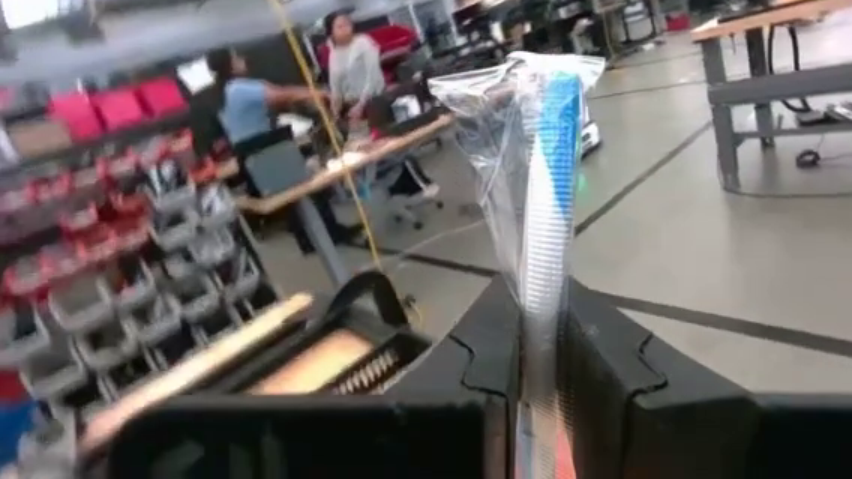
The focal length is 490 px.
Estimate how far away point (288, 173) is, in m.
2.063
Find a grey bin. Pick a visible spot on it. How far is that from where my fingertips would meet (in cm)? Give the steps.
Where the fingertips would meet: at (529, 293), depth ≈ 10.9 cm
Grey bin: at (152, 322), depth ≈ 183.5 cm
Ahead = object depth − fingertip depth = 183.5 − 10.9 = 172.6 cm
Right of the fingertips ≈ -127.2 cm
Down from the fingertips ≈ 40.7 cm
Distance = √(ahead² + right² + down²) = √(172.6² + (-127.2)² + 40.7²) = 218.2 cm
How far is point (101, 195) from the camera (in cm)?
175.4
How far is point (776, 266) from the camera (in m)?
1.821
